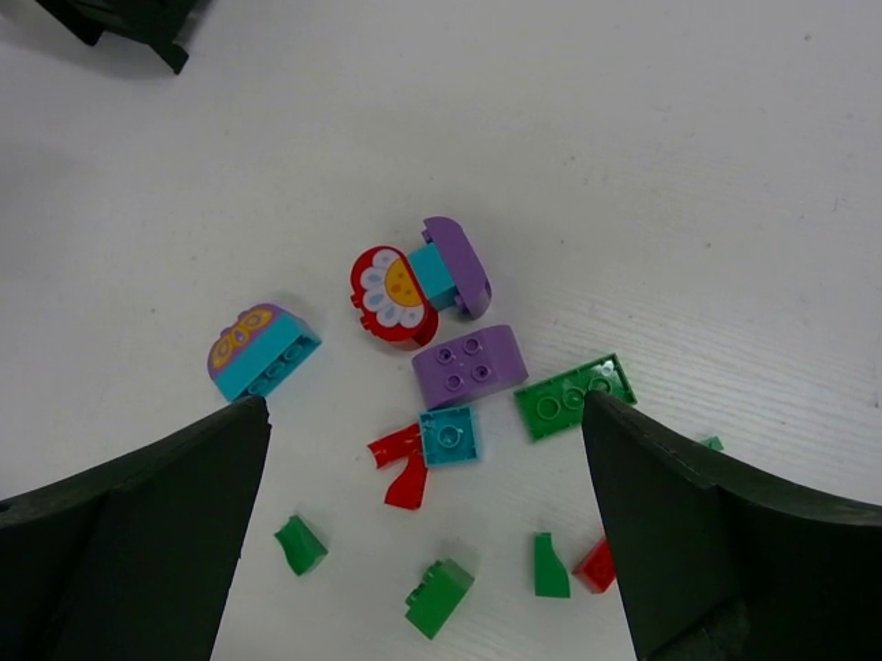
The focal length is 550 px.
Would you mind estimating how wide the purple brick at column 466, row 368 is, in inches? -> 1.4 in
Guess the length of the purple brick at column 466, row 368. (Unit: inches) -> 2.4 in
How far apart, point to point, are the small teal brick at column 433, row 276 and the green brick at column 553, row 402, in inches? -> 4.1 in
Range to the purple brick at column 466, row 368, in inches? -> 12.0 in
